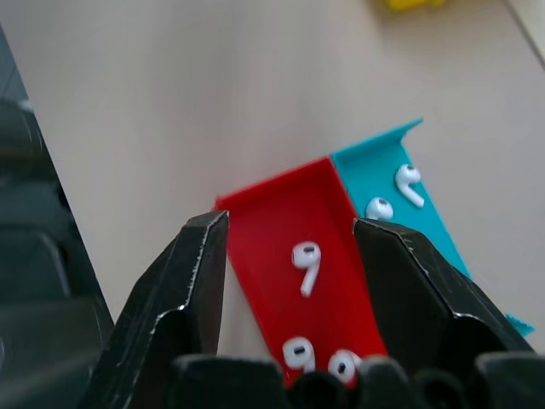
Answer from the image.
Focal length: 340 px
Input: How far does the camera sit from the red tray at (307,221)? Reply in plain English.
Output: The depth is 20.3 cm.
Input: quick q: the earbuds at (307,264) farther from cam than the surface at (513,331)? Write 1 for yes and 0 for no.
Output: 1
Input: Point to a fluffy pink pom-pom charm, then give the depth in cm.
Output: This image doesn't seem to have a fluffy pink pom-pom charm in it.
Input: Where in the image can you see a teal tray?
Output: (410,212)
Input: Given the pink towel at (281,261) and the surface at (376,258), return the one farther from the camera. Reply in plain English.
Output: I don't see the pink towel anywhere in the frame.
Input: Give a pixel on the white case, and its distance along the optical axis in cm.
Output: I can't answer that: there isn't a white case in the photo.
